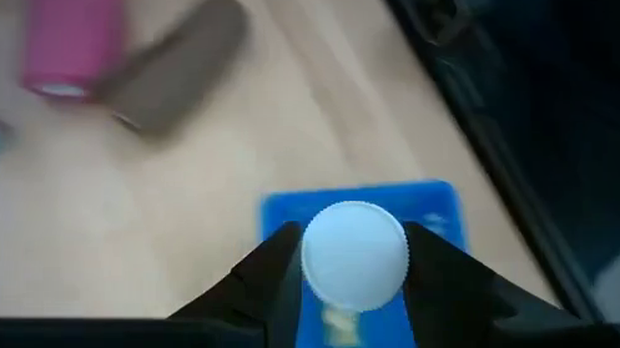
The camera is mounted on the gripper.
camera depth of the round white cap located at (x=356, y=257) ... 93 millimeters
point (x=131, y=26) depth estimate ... 292 millimeters
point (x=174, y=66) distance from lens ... 259 millimeters
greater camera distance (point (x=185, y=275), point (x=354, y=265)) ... point (x=185, y=275)
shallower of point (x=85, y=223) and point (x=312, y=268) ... point (x=312, y=268)
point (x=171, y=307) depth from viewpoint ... 262 millimeters
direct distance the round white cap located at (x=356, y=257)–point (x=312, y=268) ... 10 millimeters
